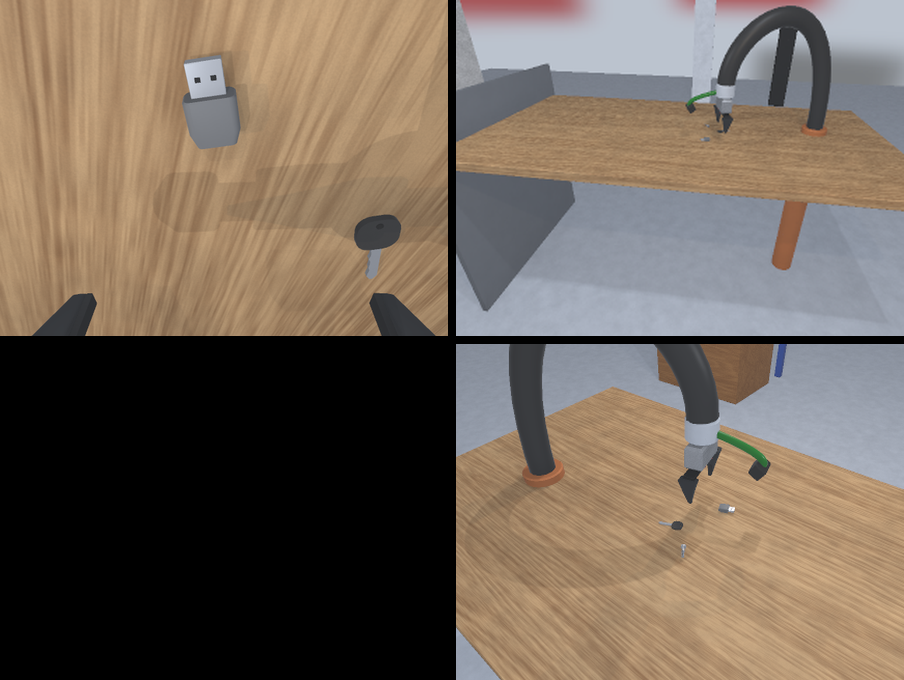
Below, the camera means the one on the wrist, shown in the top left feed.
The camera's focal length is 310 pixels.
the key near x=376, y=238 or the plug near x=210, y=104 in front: the plug
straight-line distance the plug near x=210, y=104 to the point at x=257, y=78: 0.020 m
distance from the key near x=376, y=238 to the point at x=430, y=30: 0.097 m
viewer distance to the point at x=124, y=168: 0.131 m
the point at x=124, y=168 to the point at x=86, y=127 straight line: 0.022 m
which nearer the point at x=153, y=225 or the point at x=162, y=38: the point at x=162, y=38
